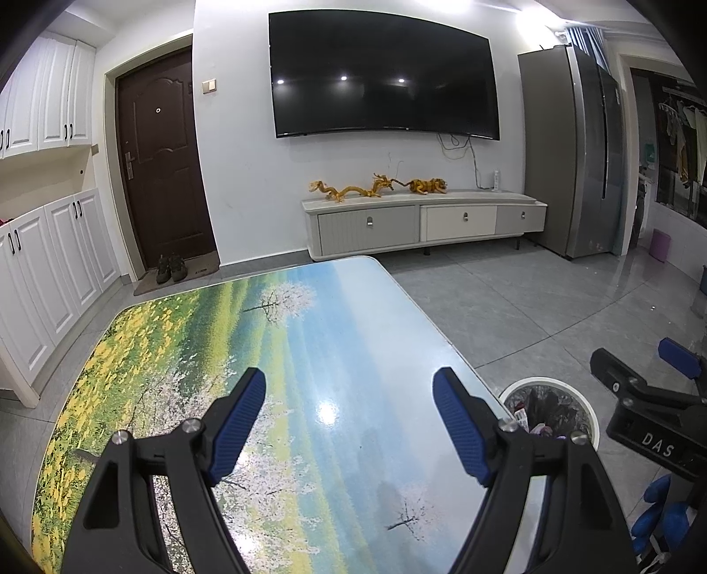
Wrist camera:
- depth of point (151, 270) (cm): 200
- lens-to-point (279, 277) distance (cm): 50
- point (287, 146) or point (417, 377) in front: point (417, 377)
